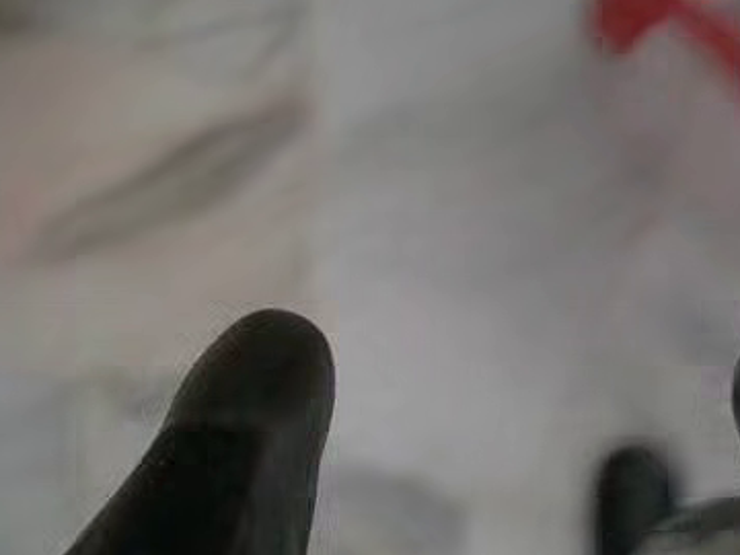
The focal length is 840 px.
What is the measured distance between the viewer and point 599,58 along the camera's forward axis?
64.2 cm

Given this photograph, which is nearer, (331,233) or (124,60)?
(331,233)

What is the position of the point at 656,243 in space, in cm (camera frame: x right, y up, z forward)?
(21.8, 2.6, 61.1)

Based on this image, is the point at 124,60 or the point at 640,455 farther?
the point at 124,60

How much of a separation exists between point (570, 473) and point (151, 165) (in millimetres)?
447

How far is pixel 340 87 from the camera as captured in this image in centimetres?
68.5

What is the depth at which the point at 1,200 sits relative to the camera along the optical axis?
85.4 cm

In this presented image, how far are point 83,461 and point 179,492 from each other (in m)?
0.763

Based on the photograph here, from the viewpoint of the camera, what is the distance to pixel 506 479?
24.33 inches

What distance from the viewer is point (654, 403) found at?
60.0 cm

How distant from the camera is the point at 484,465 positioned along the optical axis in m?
0.622

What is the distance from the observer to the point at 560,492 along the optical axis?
1.999ft

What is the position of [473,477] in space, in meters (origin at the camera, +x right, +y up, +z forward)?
(0.080, -0.154, 0.623)

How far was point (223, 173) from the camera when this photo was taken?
0.717 meters

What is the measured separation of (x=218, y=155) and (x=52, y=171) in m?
0.202

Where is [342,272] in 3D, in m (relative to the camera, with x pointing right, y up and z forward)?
(-0.020, 0.003, 0.658)

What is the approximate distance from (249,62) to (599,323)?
0.366 metres

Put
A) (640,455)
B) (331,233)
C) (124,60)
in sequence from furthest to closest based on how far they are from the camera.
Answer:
(124,60) > (331,233) > (640,455)

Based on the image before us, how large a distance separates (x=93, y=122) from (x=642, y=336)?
21.12 inches

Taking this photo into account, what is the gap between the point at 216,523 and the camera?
0.063m

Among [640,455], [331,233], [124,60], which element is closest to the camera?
[640,455]

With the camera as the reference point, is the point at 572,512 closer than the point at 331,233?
Yes

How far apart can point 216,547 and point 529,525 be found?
1.941 ft
